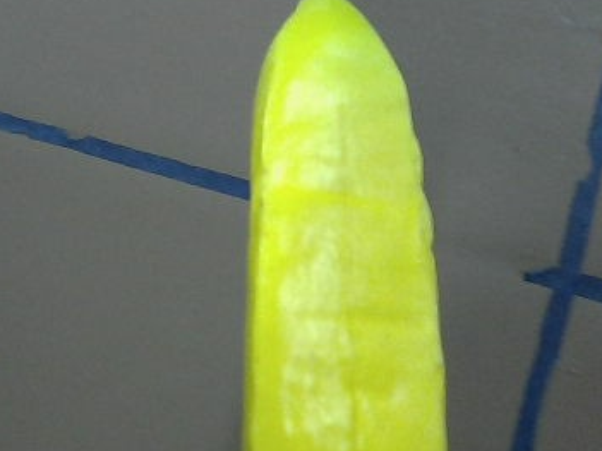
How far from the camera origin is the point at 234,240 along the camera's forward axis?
40.5 cm

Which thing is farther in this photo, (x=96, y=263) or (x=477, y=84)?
(x=96, y=263)

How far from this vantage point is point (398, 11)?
1.289 ft

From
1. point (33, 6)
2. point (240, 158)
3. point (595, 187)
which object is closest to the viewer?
point (595, 187)

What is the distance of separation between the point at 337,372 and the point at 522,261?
0.248 meters

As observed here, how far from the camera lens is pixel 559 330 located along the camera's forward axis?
1.174 feet

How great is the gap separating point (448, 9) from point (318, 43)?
0.811ft

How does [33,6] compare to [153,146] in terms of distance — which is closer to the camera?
[153,146]

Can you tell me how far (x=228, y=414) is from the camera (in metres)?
0.397

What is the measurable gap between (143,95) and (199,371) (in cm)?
15.1

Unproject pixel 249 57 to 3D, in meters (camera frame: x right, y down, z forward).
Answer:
(-0.027, -0.089, 0.413)

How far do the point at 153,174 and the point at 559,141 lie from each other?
0.673 ft

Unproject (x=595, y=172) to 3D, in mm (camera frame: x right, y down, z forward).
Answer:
(131, -24, 360)

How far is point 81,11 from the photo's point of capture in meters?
0.446

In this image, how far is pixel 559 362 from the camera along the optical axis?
35.7 centimetres

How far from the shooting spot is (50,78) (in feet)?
1.467

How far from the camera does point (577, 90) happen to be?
36.5 cm

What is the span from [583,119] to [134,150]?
0.228 metres

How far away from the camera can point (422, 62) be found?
387 millimetres

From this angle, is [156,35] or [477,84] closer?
[477,84]

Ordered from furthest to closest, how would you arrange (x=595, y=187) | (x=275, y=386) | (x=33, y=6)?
(x=33, y=6) > (x=595, y=187) > (x=275, y=386)

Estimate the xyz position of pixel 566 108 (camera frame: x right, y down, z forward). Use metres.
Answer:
(0.121, -0.054, 0.366)

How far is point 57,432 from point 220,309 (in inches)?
4.38
